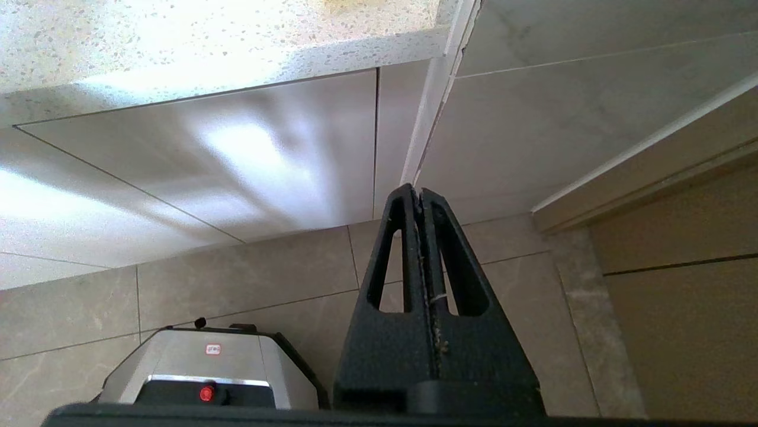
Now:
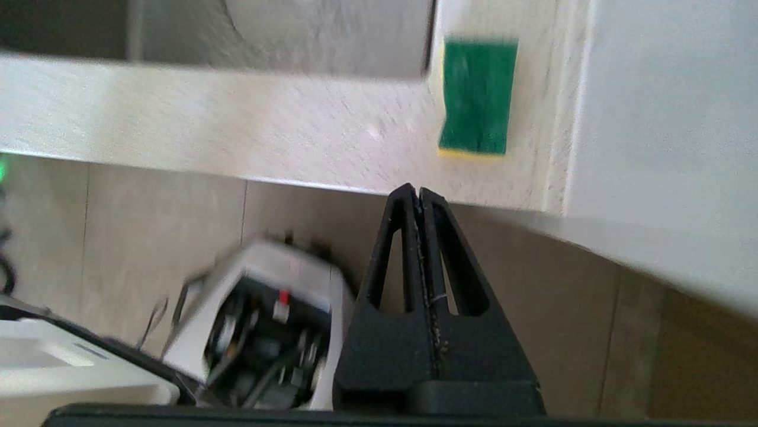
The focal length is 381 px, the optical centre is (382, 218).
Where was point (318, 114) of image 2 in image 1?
out of view
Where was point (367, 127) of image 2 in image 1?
out of view
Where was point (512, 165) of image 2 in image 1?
out of view
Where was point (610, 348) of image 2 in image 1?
[577, 334]
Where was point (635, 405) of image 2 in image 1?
[625, 384]
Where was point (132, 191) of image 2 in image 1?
out of view
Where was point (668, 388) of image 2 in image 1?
[643, 348]
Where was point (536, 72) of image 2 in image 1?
out of view
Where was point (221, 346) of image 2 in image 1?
out of view
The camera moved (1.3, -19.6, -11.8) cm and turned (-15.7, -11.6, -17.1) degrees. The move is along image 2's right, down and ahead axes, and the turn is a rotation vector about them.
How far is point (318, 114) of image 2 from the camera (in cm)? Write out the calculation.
In image 1: out of view, so can't triangulate
Estimated depth: about 36.1 cm
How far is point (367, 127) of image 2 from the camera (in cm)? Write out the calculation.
In image 1: out of view, so can't triangulate
Estimated depth: about 36.0 cm
